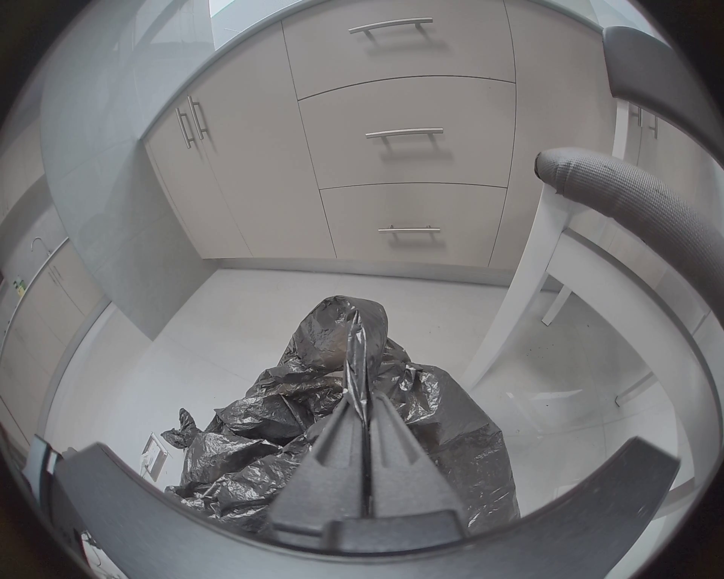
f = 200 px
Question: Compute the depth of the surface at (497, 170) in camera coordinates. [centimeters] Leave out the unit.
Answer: 32.3

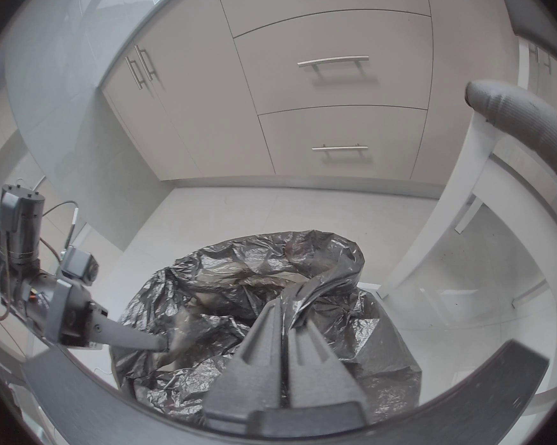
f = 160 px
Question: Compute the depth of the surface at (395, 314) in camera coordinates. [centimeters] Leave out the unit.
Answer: 32.0

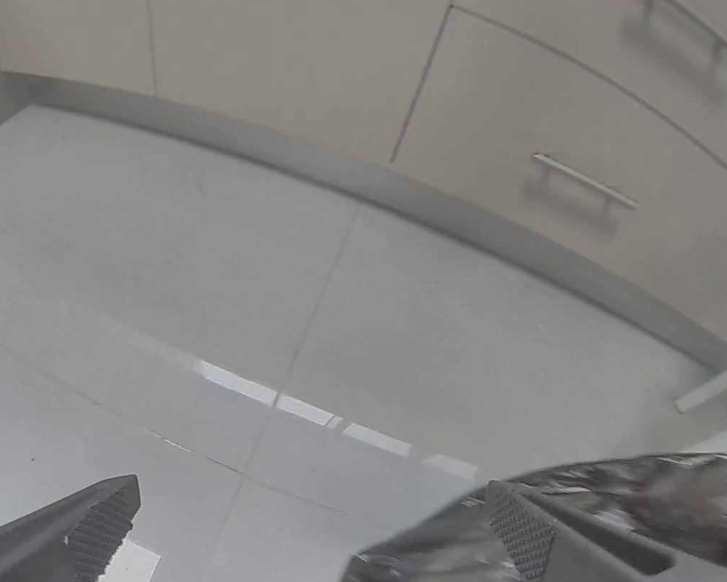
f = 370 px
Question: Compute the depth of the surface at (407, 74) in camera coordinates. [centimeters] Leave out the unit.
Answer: 40.0

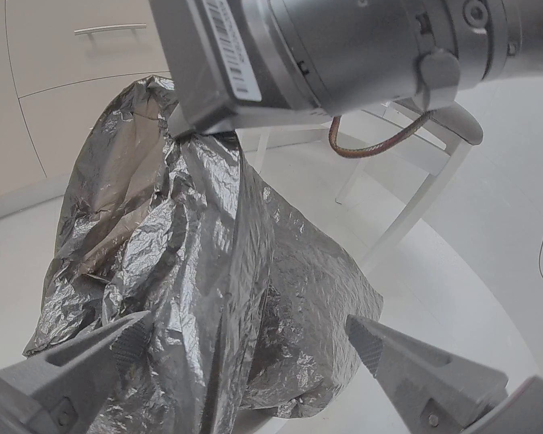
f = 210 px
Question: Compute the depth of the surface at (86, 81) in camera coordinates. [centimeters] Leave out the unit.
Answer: 29.4

